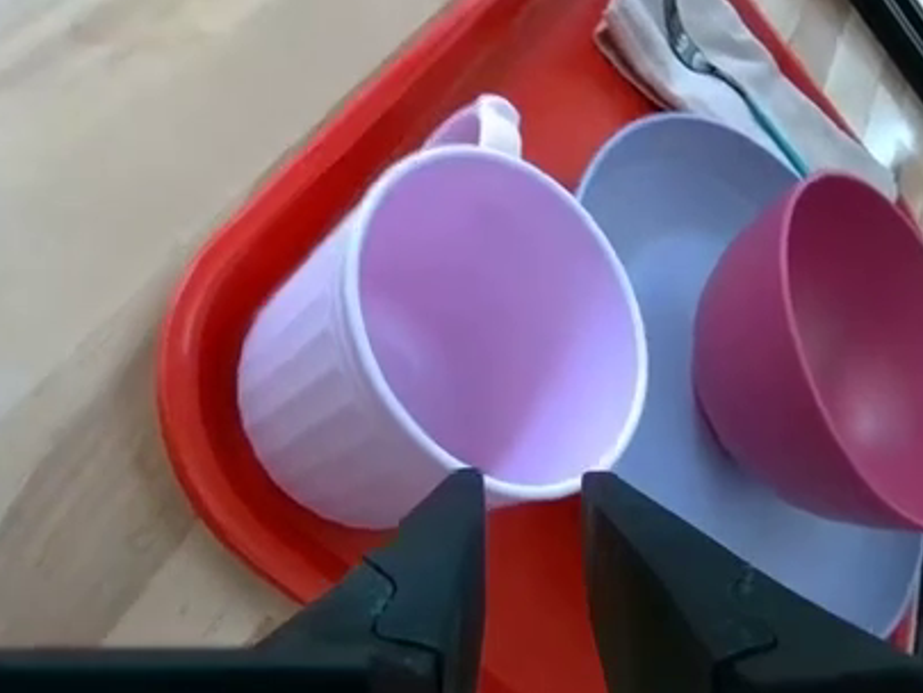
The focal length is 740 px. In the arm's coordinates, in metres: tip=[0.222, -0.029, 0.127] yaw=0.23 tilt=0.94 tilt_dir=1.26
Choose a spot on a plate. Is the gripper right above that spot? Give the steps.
Plate: at (682, 181)
Where the gripper would land: (242, 600)
Gap right in the picture ≈ 0.178 m
Gap up in the picture ≈ 0.207 m
Picture right, in the arm's axes = (cos(yaw), sin(yaw)) = (cos(0.23), sin(0.23)) = (0.974, 0.228)
Picture up, in the arm's axes = (-sin(yaw), cos(yaw)) = (-0.228, 0.974)
Move = gap right * picture right + gap up * picture up = 0.178 * (0.974, 0.228) + 0.207 * (-0.228, 0.974) = (0.126, 0.242) m
Goal = tip + move = (0.222, -0.029) + (0.126, 0.242) = (0.348, 0.213) m
Length of the move = sqrt(0.126^2 + 0.242^2) = 0.273 m
Lined up (within 0.02 m)? 0.273 >= 0.02, so no
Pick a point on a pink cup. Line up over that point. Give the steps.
Pink cup: at (443, 359)
Where the gripper would land: (242, 600)
Gap right in the picture ≈ 0.050 m
Gap up in the picture ≈ 0.080 m
Picture right, in the arm's axes = (cos(yaw), sin(yaw)) = (cos(0.23), sin(0.23)) = (0.974, 0.228)
Picture up, in the arm's axes = (-sin(yaw), cos(yaw)) = (-0.228, 0.974)
Move = gap right * picture right + gap up * picture up = 0.050 * (0.974, 0.228) + 0.080 * (-0.228, 0.974) = (0.030, 0.089) m
Goal = tip + move = (0.222, -0.029) + (0.030, 0.089) = (0.252, 0.060) m
Length of the move = sqrt(0.030^2 + 0.089^2) = 0.094 m
Lined up before the move (within 0.02 m)? 0.094 >= 0.02, so no
